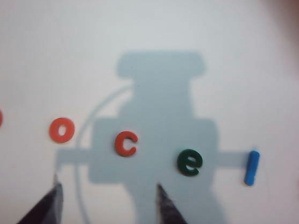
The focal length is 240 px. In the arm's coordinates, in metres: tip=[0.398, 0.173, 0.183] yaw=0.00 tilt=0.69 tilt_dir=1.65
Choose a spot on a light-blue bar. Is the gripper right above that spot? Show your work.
Light-blue bar: pixel (251, 167)
Going straight down, the gripper lands at: (134, 153)
Offset right in the picture ≈ 0.109 m
Offset up in the picture ≈ -0.011 m
Picture right, in the arm's axes = (cos(yaw), sin(yaw)) = (cos(0.00), sin(0.00)) = (1.000, 0.000)
Picture up, in the arm's axes = (-sin(yaw), cos(yaw)) = (0.000, 1.000)
Move = offset right × picture right + offset up × picture up = 0.109 × (1.000, 0.000) + (-0.011) × (0.000, 1.000) = (0.109, -0.011) m
New position = tip + move = (0.398, 0.173) + (0.109, -0.011) = (0.507, 0.162) m
Distance to move = √(0.109² + (-0.011)²) = 0.110 m
Lined up (within 0.02 m)? 0.110 ≥ 0.02, so no
